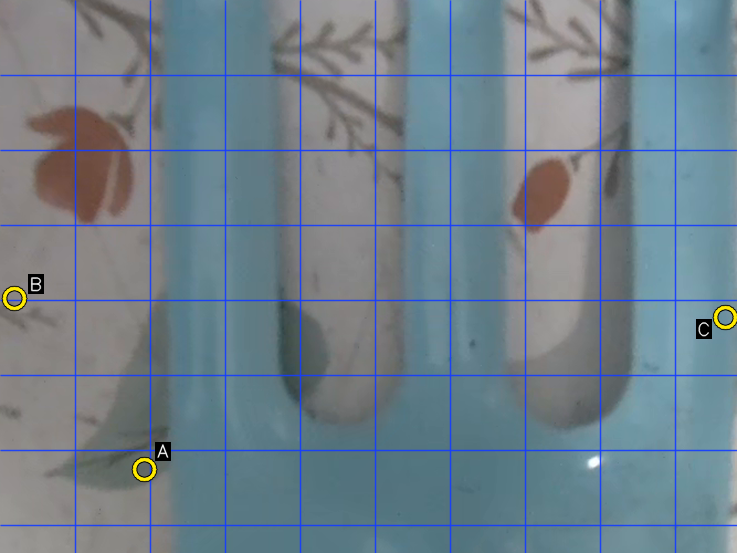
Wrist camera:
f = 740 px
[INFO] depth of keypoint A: 89 mm.
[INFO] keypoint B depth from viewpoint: 90 mm.
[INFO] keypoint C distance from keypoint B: 83 mm.
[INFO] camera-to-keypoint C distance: 87 mm.
